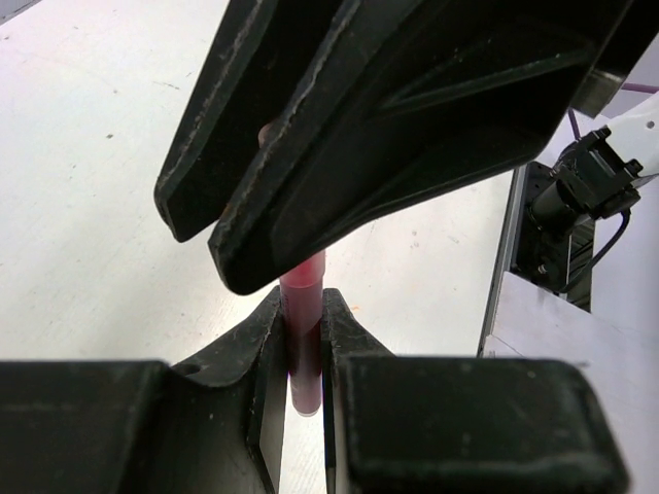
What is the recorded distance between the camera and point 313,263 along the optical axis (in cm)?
9.8

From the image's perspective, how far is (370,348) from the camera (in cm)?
8.8

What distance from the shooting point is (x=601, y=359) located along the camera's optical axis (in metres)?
0.46

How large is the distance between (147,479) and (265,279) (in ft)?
0.13

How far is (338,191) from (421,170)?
26 mm

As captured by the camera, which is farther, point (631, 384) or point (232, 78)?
point (631, 384)

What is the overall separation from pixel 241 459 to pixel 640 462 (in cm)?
51.9

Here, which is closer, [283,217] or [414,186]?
[283,217]

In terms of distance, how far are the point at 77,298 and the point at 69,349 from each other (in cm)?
4.7

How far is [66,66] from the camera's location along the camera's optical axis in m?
0.50

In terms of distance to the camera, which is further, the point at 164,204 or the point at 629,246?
the point at 629,246

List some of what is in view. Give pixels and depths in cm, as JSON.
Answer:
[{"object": "pink pen", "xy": [305, 293], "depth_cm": 10.4}]

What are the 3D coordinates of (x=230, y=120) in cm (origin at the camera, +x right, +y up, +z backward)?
(-1.6, 2.3, -7.2)

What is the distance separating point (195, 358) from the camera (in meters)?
0.08

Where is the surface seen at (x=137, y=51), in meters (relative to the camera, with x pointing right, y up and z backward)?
(-0.248, 0.268, -0.538)

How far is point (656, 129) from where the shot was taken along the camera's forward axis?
0.38 m

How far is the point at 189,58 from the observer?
0.55m

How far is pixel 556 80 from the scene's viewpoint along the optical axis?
0.272ft
